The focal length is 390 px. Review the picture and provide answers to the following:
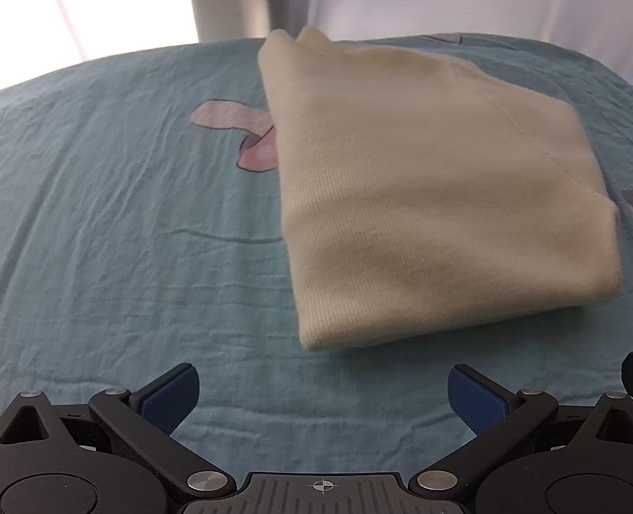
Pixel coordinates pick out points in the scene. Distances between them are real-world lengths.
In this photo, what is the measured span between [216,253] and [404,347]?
0.128 metres

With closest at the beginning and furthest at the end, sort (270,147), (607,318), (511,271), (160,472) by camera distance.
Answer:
(160,472), (511,271), (607,318), (270,147)

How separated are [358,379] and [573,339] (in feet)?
0.459

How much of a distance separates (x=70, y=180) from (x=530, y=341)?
36.9 cm

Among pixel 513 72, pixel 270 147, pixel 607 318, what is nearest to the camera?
pixel 607 318

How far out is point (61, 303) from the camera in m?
0.225

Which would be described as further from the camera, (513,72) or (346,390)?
(513,72)

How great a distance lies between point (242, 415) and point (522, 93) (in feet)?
1.009

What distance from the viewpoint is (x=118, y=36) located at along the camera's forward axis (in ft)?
1.333

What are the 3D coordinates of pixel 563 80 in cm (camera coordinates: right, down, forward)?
(27.8, -20.3, 34.3)

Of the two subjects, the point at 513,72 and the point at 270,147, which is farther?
the point at 513,72

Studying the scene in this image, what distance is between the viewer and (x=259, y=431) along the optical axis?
18.5 centimetres

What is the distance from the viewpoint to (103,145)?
1.002 ft

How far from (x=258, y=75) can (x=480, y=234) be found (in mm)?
261

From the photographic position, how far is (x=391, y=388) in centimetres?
19.6

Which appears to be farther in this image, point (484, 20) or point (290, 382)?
point (484, 20)

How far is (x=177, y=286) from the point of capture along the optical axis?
23.1cm

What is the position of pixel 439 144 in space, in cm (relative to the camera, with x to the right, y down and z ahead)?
(7.5, -6.9, 22.3)

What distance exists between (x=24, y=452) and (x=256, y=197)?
22.6 cm

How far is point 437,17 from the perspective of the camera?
0.439 m

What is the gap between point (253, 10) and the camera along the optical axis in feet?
1.359

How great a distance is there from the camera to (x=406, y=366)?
0.202 metres

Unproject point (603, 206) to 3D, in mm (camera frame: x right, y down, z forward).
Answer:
(172, -33, 187)
